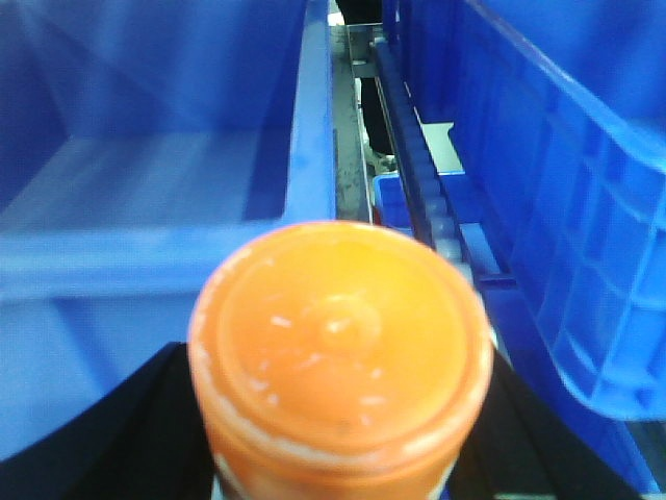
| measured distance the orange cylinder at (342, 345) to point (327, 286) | 0.011 m |
